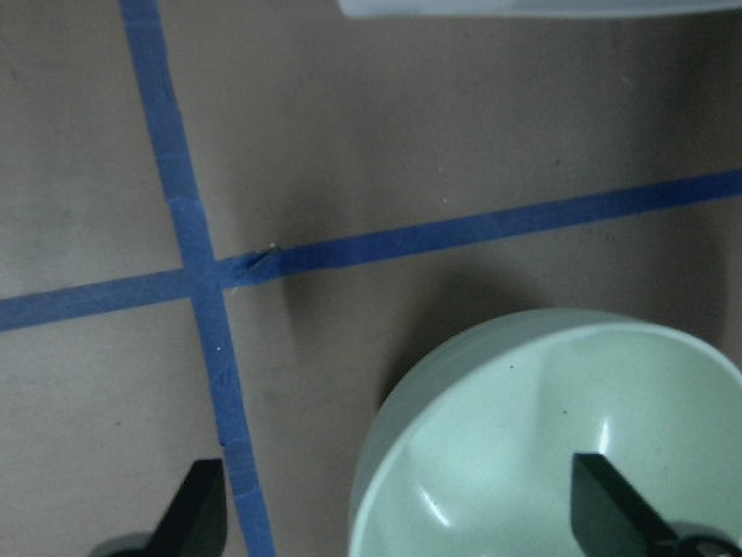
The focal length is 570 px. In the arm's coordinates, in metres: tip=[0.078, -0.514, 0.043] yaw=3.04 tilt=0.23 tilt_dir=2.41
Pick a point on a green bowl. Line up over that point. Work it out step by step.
Green bowl: at (462, 474)
Spot straight below the gripper: (379, 435)
Gap right in the image: about 0.039 m
Gap up in the image: about -0.037 m
Image right, in the arm's axes = (cos(yaw), sin(yaw)) = (cos(3.04), sin(3.04)) = (-0.995, 0.101)
Image up, in the arm's axes = (-sin(yaw), cos(yaw)) = (-0.101, -0.995)
Move = gap right * image right + gap up * image up = 0.039 * (-0.995, 0.101) + (-0.037) * (-0.101, -0.995) = (-0.035, 0.041) m
Target = tip + move = (0.078, -0.514) + (-0.035, 0.041) = (0.043, -0.473) m
Length of the move = sqrt((-0.035)^2 + 0.041^2) = 0.054 m
Lined up before moving (within 0.02 m)? 0.054 >= 0.02, so no
